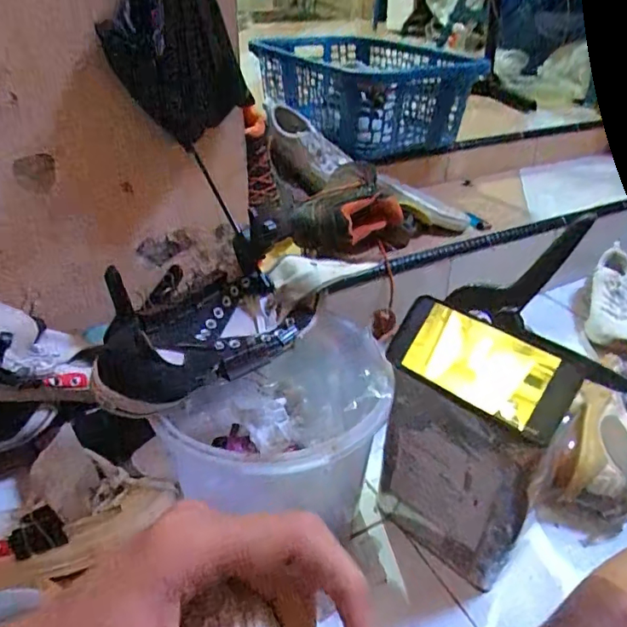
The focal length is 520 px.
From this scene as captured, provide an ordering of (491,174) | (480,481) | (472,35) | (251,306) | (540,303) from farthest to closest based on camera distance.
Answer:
1. (472,35)
2. (491,174)
3. (540,303)
4. (251,306)
5. (480,481)

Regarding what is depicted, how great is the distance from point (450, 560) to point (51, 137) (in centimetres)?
69.5

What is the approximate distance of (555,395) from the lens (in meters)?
0.444

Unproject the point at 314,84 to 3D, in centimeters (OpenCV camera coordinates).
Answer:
(0.3, -54.5, 123.4)

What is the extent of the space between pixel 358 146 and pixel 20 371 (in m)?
0.755

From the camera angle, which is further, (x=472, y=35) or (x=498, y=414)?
(x=472, y=35)

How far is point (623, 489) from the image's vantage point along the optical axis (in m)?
0.604

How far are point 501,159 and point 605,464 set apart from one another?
0.816 m

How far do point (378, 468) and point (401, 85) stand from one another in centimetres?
73.0

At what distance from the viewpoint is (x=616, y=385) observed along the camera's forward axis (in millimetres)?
439

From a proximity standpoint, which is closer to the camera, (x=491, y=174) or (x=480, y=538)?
(x=480, y=538)

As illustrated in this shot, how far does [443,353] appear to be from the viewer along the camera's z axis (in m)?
0.494

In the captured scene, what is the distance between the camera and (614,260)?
1.022 m

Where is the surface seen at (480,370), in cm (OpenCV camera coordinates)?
(15.4, 5.2, 47.7)

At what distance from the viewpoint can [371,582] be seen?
57.7cm

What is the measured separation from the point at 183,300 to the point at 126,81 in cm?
32.9

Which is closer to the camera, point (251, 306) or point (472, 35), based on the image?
point (251, 306)

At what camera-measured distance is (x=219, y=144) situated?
30.73 inches

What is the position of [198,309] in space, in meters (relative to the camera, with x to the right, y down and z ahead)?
(-0.123, -0.004, 0.551)

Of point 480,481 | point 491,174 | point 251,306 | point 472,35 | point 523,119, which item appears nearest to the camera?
point 480,481

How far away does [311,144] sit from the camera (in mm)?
956

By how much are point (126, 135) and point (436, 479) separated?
0.576m

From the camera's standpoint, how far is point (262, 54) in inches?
49.15
